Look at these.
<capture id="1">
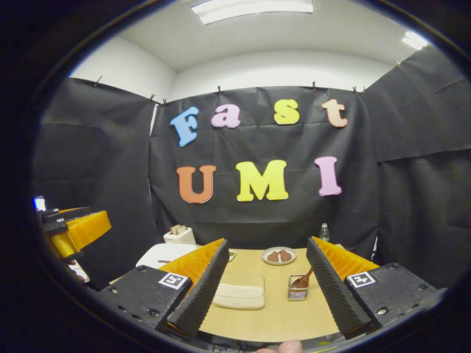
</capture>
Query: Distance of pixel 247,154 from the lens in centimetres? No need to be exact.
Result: 116 cm.
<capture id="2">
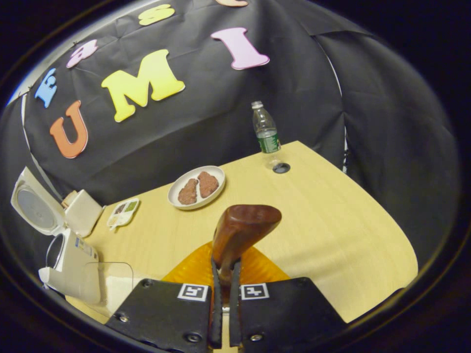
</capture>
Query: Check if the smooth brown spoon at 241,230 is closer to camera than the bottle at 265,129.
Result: Yep.
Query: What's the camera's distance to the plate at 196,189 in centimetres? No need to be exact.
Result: 50 cm.
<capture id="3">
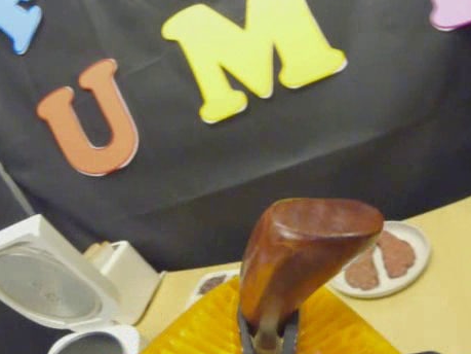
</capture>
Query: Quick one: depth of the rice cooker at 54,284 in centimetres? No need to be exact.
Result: 44 cm.
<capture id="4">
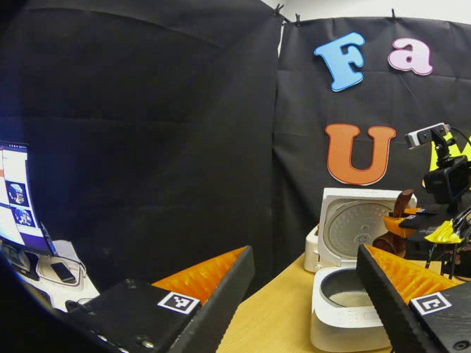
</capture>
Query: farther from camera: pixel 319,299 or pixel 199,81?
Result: Pixel 199,81.
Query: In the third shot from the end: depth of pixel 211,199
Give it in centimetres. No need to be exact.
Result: 42 cm.
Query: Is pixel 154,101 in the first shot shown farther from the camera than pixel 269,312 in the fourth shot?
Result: Yep.
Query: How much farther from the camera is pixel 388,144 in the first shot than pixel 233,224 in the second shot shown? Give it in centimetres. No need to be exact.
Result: 64 cm.
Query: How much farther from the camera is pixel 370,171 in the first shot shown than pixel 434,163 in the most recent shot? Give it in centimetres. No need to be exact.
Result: 22 cm.
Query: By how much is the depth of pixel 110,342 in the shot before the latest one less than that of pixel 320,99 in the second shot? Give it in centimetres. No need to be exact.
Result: 15 cm.
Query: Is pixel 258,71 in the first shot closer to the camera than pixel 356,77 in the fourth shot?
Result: Nope.
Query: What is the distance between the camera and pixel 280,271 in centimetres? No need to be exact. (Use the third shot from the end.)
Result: 9 cm.
